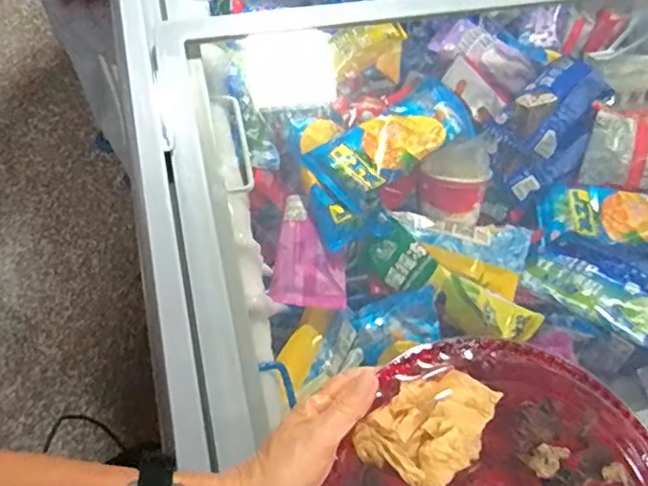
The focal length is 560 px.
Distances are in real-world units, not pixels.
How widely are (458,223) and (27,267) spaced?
3.758 ft

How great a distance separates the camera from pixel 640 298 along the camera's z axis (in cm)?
59.0

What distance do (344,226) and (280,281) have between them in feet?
0.294

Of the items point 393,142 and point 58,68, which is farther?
point 58,68

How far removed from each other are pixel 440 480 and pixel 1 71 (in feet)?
5.530

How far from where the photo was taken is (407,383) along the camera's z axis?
412 millimetres

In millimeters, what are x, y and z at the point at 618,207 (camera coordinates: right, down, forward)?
(324, -40, 661)

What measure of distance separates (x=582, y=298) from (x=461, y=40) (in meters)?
0.329

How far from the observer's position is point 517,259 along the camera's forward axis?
0.625 meters

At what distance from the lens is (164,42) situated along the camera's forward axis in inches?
22.41

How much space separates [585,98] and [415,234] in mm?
261

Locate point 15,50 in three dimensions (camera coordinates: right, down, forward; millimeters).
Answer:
(-918, -574, 1572)

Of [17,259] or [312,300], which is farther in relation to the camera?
[17,259]

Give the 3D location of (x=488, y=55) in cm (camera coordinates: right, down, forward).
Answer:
(19.6, -22.8, 70.4)

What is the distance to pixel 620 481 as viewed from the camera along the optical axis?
1.356 ft

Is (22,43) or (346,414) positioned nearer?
(346,414)

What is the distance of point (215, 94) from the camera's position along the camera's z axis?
0.589 meters

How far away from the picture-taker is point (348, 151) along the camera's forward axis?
24.26 inches

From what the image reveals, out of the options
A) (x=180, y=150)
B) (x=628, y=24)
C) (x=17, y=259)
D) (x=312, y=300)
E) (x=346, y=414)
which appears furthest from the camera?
(x=17, y=259)

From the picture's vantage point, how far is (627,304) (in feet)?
1.925

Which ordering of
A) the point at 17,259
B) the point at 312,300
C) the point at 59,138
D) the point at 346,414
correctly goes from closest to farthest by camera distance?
1. the point at 346,414
2. the point at 312,300
3. the point at 17,259
4. the point at 59,138

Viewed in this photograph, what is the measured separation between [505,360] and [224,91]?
0.400m

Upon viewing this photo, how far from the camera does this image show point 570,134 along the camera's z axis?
671mm
